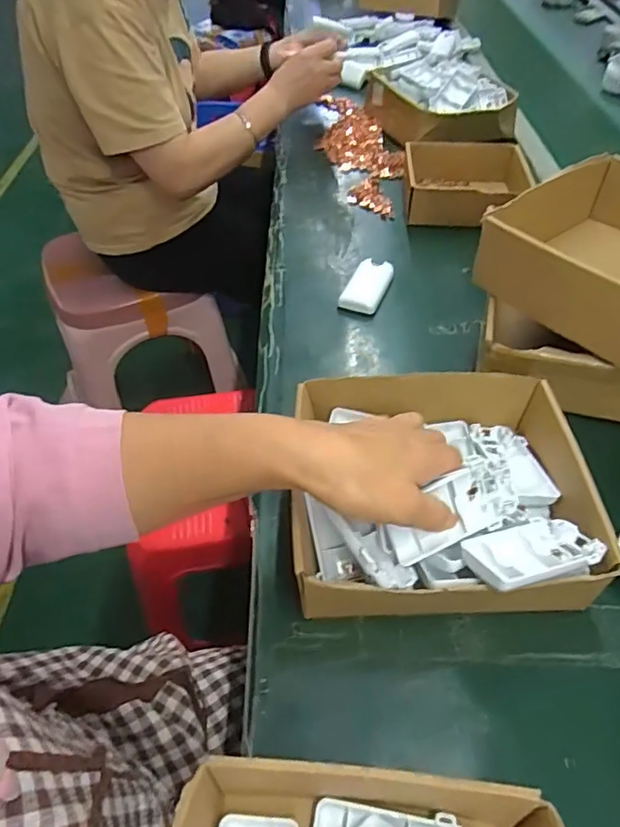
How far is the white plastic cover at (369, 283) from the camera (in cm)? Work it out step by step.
Edge pixels: (383, 262), (357, 313)
True span ≈ 6.9 cm
Apparent span = √((383 - 357)² + (313 - 262)²) = 57 px
Focal length ≈ 550 px
Distance from the camera = focal length · true span / apparent span = 550 · 6.9 / 57 = 66.6 cm
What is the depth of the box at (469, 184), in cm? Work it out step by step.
Edge pixels: (404, 180), (534, 182)
True span ≈ 18.4 cm
Apparent span = √((534 - 404)² + (182 - 180)²) = 130 px
Distance from the camera = focal length · true span / apparent span = 550 · 18.4 / 130 = 77.8 cm
